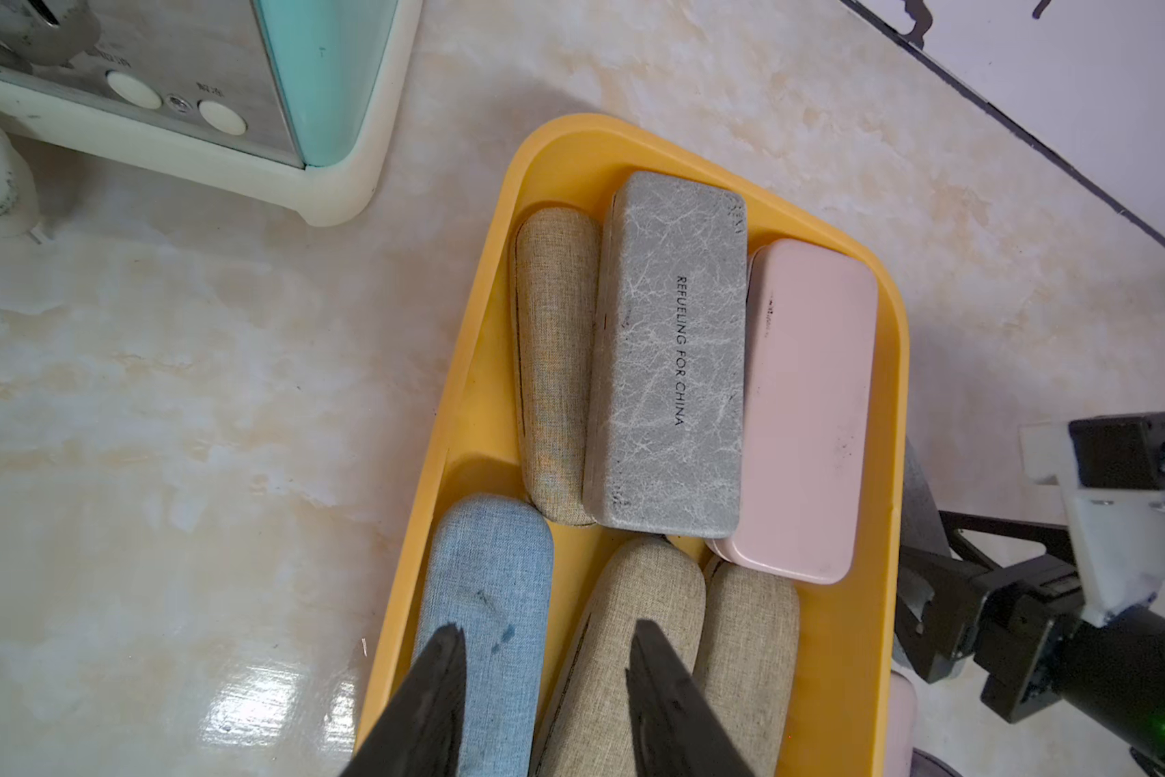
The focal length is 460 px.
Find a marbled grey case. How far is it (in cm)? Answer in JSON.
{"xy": [669, 305], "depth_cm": 21.2}
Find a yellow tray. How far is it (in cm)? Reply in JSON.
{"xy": [574, 160], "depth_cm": 22.2}
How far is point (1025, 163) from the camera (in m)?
0.441
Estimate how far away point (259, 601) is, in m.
0.210
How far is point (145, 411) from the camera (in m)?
0.204
